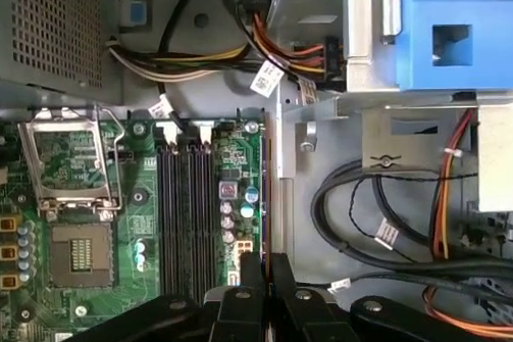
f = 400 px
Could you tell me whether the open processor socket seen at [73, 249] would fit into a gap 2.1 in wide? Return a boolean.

True

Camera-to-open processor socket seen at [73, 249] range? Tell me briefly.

10.1 in.

